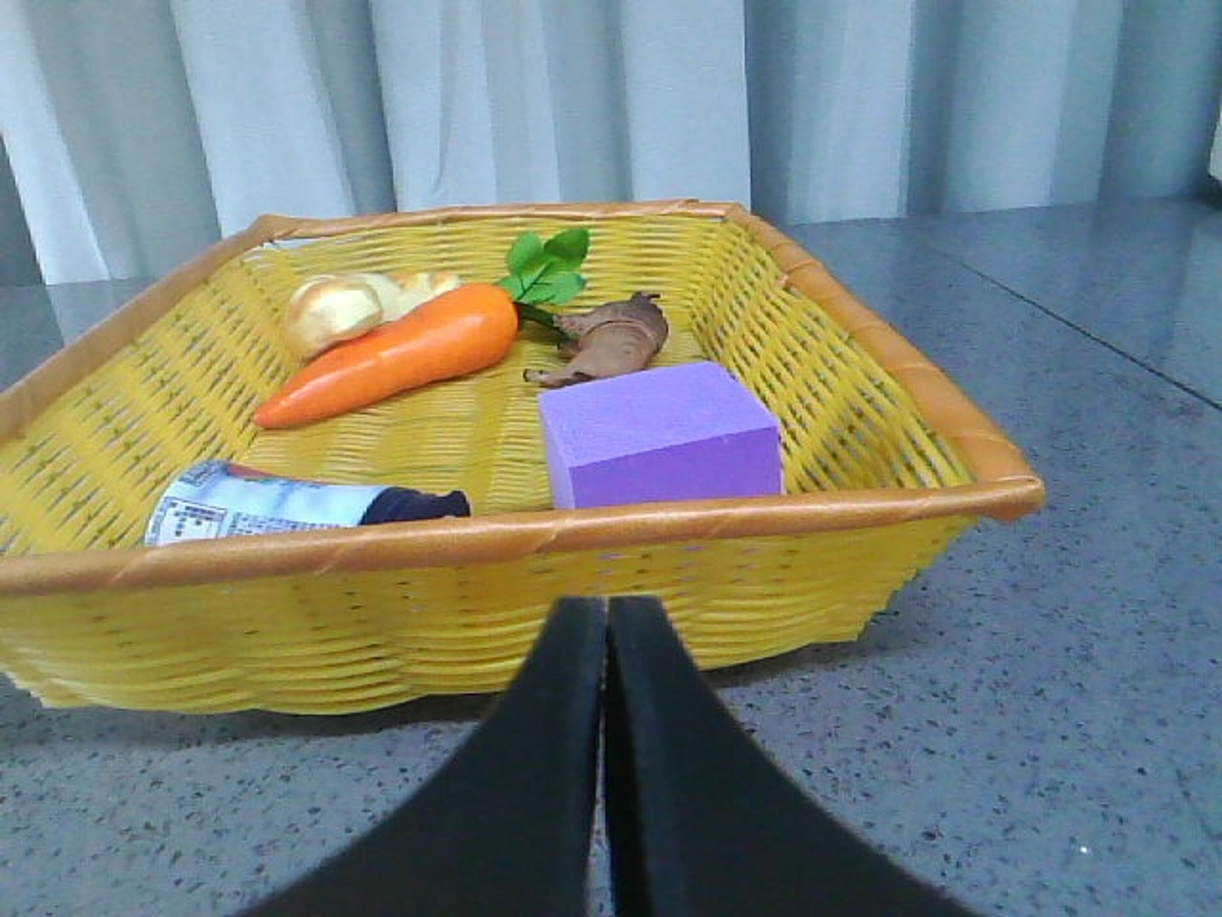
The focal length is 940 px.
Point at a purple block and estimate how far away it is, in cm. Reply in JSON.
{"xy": [659, 436], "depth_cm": 26.2}
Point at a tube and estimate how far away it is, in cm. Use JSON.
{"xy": [289, 505], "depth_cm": 26.4}
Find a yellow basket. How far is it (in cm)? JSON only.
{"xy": [480, 575], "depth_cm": 21.9}
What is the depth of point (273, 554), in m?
0.209
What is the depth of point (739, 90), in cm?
69.4
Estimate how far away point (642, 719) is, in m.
0.081
